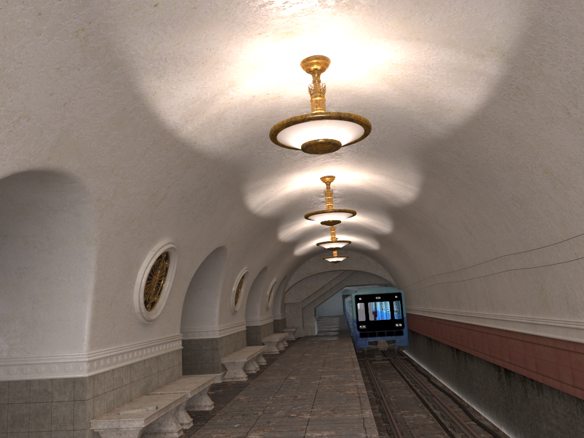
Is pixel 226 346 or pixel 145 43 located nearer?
pixel 145 43

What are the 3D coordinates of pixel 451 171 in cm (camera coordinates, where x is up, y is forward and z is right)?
(70, 738, 233)

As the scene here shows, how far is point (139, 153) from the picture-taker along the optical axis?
5.19 m

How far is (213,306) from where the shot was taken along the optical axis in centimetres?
1148

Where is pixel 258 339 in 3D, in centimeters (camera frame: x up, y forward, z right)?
(-410, 1720, -113)

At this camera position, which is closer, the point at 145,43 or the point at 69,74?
the point at 69,74

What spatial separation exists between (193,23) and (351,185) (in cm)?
687

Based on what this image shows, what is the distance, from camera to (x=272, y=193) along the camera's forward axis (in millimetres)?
9808

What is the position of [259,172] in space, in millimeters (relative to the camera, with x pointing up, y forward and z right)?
(757, 8238, -525)

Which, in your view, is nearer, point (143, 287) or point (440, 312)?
point (143, 287)

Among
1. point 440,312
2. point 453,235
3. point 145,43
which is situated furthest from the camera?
point 440,312

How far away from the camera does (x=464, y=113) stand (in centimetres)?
556

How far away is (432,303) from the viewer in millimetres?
15370

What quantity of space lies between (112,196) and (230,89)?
5.41ft

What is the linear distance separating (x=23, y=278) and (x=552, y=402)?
7142 millimetres

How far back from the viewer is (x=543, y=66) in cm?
407

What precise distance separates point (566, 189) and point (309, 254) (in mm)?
17190

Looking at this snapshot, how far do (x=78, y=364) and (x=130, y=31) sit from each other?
12.0ft

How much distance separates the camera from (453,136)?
6.25 meters

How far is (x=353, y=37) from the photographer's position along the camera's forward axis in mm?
4652

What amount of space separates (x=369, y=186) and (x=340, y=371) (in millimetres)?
4511

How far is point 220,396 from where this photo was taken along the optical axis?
9.49 m

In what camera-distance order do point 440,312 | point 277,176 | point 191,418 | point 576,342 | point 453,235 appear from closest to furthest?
point 576,342 → point 191,418 → point 277,176 → point 453,235 → point 440,312
